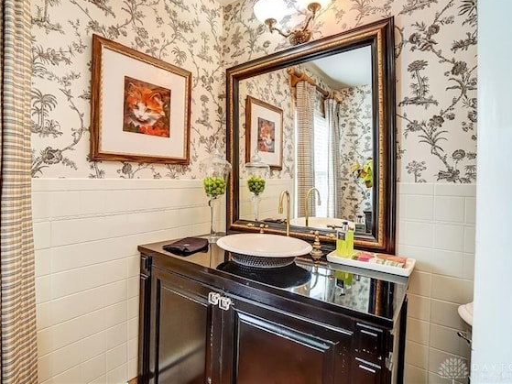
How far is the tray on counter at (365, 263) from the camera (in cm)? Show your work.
Endpoints: (327, 254), (413, 269)
Physical size ≈ 36.5 cm
Apparent size = sqrt((413 - 327)^2 + (269 - 254)^2) = 87 px
Focal length ≈ 270 px
Depth = focal length * physical size / apparent size = 270 * 36.5 / 87 = 113.3 cm
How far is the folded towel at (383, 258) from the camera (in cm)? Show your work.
Endpoints: (352, 255), (406, 262)
Physical size ≈ 23.6 cm
Apparent size = sqrt((406 - 352)^2 + (262 - 255)^2) = 54 px
Depth = focal length * physical size / apparent size = 270 * 23.6 / 54 = 118.0 cm
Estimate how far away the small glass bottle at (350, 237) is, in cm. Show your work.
Endpoints: (348, 222), (348, 257)
Physical size ≈ 16.0 cm
Apparent size = 257 - 222 = 35 px
Depth = focal length * physical size / apparent size = 270 * 16.0 / 35 = 123.4 cm
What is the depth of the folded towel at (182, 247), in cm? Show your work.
Endpoints: (164, 250), (207, 239)
Physical size ≈ 23.6 cm
Apparent size = sqrt((207 - 164)^2 + (250 - 239)^2) = 44 px
Depth = focal length * physical size / apparent size = 270 * 23.6 / 44 = 144.8 cm
